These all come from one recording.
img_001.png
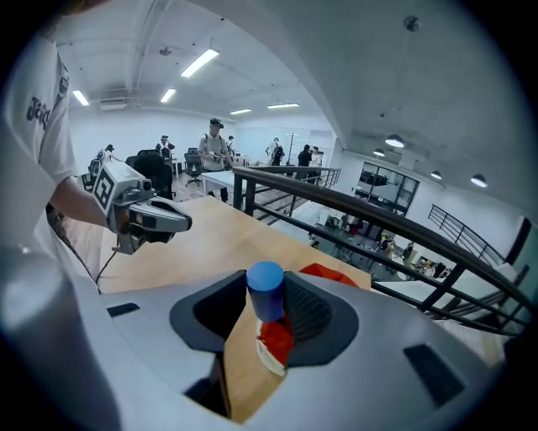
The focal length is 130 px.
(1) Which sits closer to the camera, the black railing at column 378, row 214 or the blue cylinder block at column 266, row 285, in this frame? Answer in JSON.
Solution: {"estimate": "blue cylinder block"}
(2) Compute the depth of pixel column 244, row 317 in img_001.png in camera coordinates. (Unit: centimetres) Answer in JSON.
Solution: {"estimate_cm": 28.5}
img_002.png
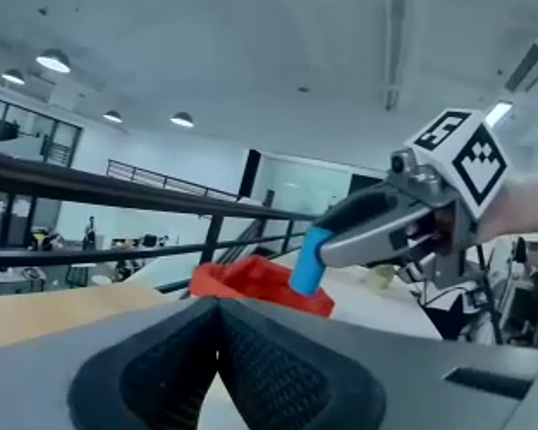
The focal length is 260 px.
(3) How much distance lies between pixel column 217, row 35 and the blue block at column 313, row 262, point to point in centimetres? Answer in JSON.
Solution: {"estimate_cm": 415.5}
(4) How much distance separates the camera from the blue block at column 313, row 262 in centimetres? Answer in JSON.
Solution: {"estimate_cm": 24.1}
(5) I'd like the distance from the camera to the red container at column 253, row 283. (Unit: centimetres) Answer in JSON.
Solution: {"estimate_cm": 42.7}
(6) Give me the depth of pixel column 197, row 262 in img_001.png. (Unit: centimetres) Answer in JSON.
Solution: {"estimate_cm": 42.7}
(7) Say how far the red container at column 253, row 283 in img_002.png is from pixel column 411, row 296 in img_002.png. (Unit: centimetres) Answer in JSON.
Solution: {"estimate_cm": 125.7}
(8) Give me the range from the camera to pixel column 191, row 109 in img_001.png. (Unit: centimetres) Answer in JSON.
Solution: {"estimate_cm": 415.9}
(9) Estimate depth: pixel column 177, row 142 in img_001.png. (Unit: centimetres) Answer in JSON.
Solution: {"estimate_cm": 425.2}
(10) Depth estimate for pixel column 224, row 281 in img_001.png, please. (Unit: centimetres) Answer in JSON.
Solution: {"estimate_cm": 7.7}
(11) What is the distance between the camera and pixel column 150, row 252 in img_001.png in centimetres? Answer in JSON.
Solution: {"estimate_cm": 40.6}
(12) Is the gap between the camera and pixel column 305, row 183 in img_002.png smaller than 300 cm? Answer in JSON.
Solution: {"estimate": false}
